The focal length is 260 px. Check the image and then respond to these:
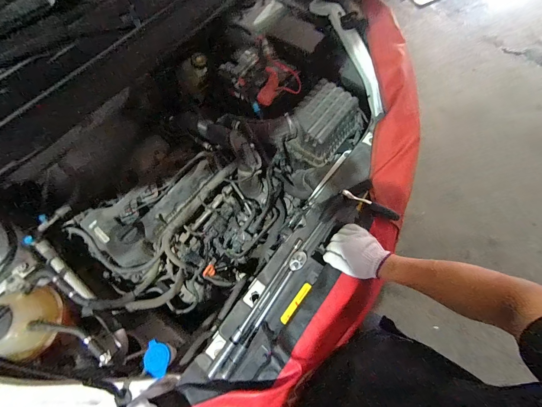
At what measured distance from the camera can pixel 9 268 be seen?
648 millimetres

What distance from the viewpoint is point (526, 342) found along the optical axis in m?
0.33

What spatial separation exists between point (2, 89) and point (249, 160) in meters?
0.64

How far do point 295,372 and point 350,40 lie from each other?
0.96 metres

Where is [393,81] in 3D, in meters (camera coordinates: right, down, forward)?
(0.377, -0.373, 0.789)

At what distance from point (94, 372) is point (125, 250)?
0.29m

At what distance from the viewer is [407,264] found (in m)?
0.51

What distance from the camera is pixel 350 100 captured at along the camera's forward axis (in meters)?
0.87

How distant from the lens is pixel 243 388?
50.8 cm

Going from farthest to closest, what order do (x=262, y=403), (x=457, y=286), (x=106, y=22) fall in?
(x=106, y=22), (x=262, y=403), (x=457, y=286)

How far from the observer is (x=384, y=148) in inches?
29.21

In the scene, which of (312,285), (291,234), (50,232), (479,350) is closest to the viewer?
(312,285)

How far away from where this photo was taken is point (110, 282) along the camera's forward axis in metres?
0.74

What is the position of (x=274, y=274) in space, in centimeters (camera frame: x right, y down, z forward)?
(0.8, 16.9, 61.4)

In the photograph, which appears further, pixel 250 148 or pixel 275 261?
pixel 250 148

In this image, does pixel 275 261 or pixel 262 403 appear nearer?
pixel 262 403

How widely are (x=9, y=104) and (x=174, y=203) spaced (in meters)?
0.50

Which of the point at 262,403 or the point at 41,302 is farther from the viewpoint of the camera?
the point at 41,302

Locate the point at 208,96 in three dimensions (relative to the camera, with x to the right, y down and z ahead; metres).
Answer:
(-0.231, -0.392, 0.948)

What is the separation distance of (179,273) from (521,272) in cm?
215.1

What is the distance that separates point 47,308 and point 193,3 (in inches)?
38.83

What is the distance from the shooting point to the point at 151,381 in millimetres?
520

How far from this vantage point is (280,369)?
521mm
